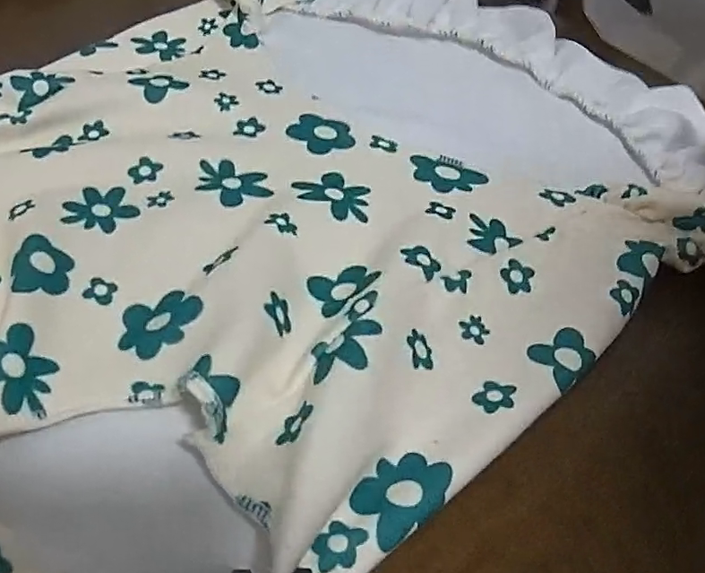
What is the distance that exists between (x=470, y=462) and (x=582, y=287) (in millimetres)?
88

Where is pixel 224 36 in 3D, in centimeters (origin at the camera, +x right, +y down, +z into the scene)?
(-7.0, -15.1, 37.2)

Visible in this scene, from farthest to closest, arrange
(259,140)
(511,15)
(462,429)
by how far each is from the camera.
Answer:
(511,15)
(259,140)
(462,429)

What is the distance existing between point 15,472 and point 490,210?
0.197 m

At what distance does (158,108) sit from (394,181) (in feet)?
0.387

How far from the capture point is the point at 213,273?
0.730 feet

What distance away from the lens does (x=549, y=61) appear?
15.55 inches

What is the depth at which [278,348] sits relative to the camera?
0.666 feet

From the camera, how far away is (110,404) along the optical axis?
182 millimetres

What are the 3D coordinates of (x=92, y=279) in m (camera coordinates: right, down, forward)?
(-0.087, -0.005, 0.215)

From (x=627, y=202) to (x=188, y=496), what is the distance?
22.5cm

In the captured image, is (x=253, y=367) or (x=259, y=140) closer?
(x=253, y=367)

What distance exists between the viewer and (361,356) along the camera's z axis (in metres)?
0.199

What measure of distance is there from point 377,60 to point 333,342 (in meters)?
0.227

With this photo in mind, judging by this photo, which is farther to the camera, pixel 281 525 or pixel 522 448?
pixel 522 448

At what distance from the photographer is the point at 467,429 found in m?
0.193

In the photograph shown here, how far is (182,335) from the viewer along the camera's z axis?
20.1 cm

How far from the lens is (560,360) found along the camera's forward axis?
0.216 meters

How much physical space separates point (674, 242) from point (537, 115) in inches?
4.79

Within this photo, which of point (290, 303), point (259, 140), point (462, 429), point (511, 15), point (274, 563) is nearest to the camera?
point (274, 563)

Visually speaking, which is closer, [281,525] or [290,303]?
[281,525]

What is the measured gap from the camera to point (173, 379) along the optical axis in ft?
0.623

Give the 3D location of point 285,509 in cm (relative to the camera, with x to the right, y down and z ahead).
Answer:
(-1.7, 5.6, 16.0)
